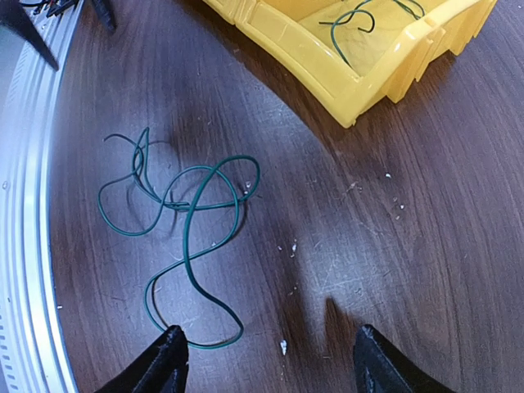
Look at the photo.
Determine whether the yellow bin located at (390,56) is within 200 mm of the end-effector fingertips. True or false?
true
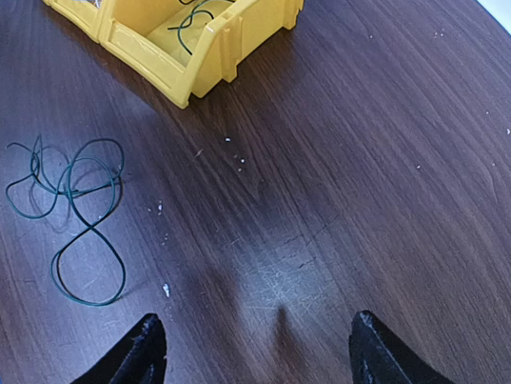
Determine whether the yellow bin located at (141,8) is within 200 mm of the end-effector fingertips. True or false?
false
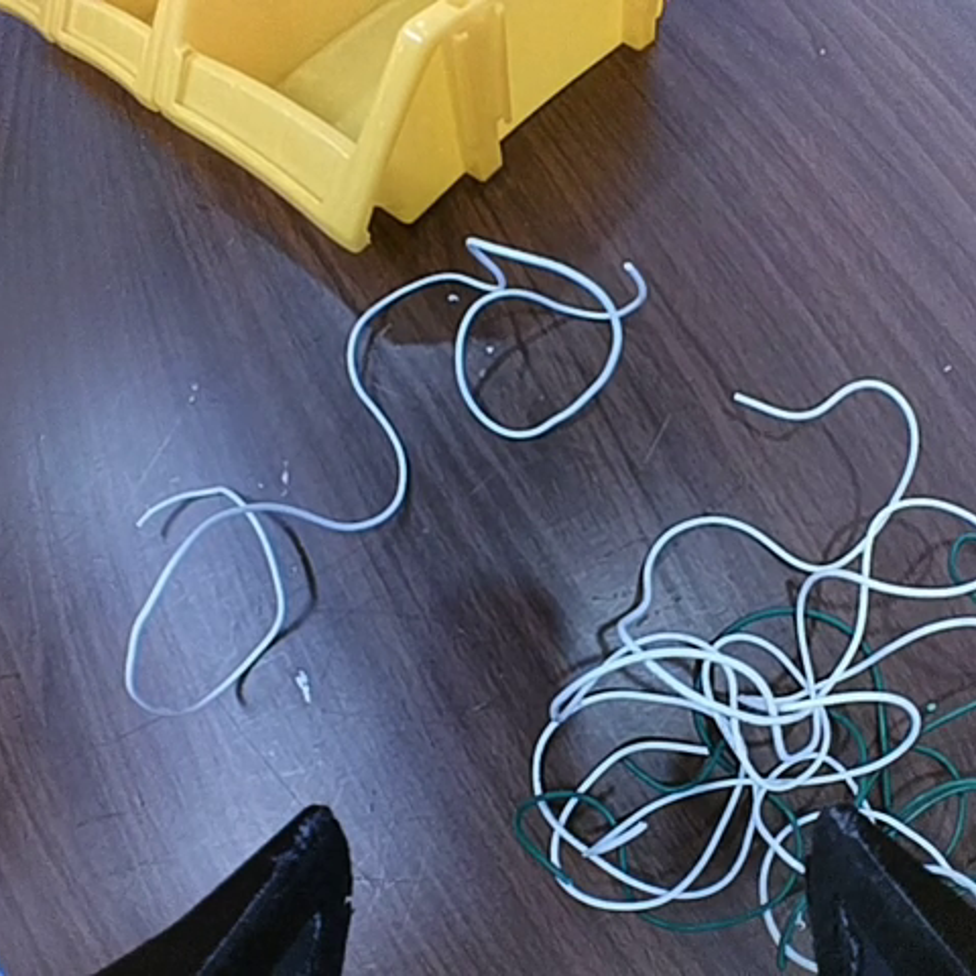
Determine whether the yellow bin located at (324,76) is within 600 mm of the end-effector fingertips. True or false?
true
